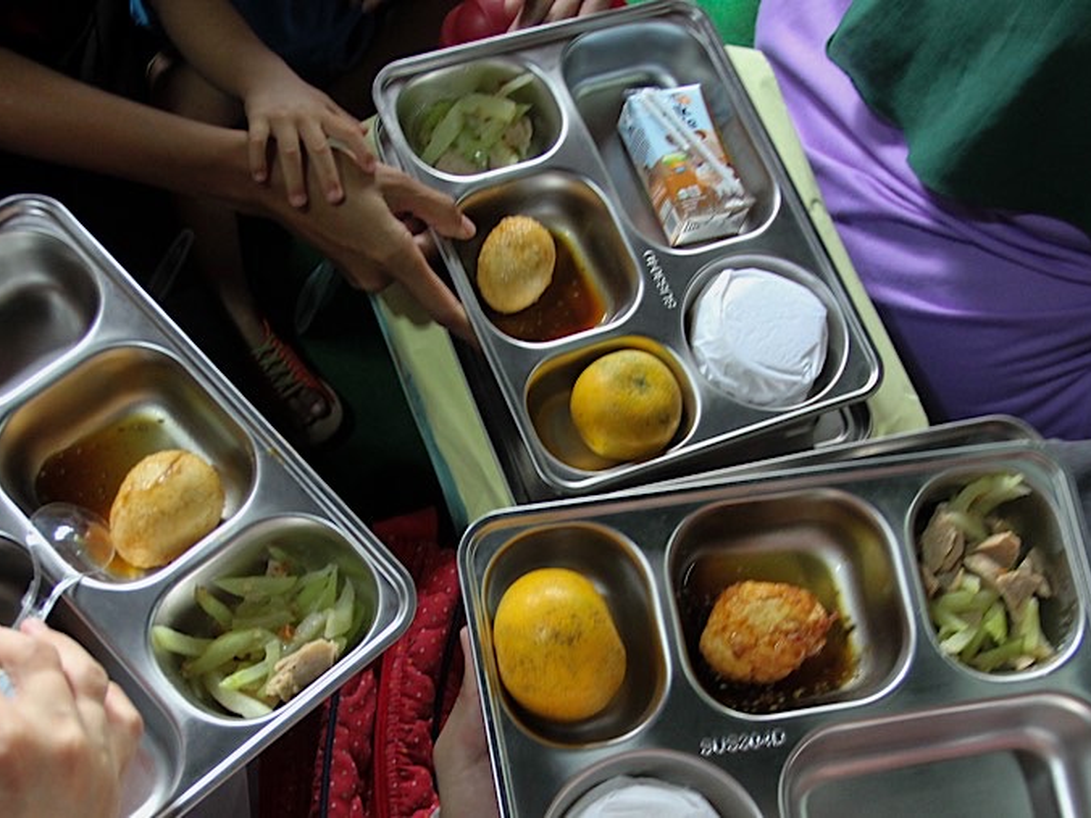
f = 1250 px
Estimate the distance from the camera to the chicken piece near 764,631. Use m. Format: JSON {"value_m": 0.583}
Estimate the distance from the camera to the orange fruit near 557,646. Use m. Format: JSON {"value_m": 0.560}
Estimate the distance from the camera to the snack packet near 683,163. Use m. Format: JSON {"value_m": 0.693}
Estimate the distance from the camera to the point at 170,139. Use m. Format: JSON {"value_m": 0.721}
